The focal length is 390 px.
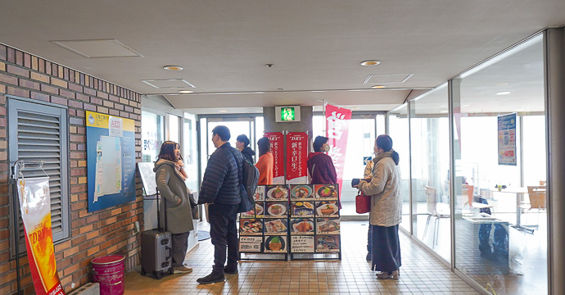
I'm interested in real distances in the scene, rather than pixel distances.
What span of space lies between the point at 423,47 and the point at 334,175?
2613 millimetres

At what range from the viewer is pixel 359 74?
447 centimetres

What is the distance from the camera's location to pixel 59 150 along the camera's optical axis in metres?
3.70

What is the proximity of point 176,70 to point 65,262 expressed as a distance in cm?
213

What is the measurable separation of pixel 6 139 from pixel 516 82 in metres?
4.20

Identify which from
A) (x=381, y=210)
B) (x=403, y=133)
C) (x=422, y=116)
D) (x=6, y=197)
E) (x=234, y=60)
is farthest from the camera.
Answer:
(x=403, y=133)

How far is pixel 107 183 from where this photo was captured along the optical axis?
4.46 meters

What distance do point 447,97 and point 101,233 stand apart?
4374 millimetres

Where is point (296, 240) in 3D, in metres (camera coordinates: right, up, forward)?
(0.20, -1.28, 5.37)

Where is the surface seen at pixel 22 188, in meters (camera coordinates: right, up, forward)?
(-1.89, -0.30, 2.93)

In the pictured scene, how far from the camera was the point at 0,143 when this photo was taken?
3021mm

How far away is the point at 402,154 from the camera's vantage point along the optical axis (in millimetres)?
7072

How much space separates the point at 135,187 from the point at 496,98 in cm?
428

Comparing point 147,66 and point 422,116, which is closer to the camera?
point 147,66

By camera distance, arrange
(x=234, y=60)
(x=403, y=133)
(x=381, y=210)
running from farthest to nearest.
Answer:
(x=403, y=133) > (x=381, y=210) > (x=234, y=60)

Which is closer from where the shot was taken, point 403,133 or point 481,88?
point 481,88

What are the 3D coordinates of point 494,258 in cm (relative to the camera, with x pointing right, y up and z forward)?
(210, -110, 380)

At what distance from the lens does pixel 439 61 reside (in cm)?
381

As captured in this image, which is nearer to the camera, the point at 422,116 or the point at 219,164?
the point at 219,164

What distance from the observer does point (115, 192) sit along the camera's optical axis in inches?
182

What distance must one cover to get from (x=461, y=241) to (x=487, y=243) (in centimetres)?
55

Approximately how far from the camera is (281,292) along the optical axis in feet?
13.4

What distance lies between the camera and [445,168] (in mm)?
5000
